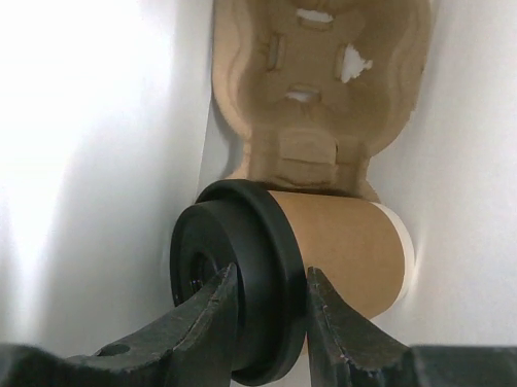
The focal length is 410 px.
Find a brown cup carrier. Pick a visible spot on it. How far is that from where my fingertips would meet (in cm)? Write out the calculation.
Where the fingertips would meet: pixel (271, 276), depth ≈ 14.9 cm
Brown cup carrier: pixel (320, 61), depth ≈ 19.6 cm
Forward = object depth − fingertip depth = 19.6 − 14.9 = 4.7 cm
Right of the fingertips ≈ 2.2 cm
Down from the fingertips ≈ -9.9 cm
Straight-line distance = √(forward² + right² + down²) = √(4.7² + 2.2² + (-9.9)²) = 11.2 cm
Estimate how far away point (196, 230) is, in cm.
15.4
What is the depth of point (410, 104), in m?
0.195
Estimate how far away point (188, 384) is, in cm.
7.2
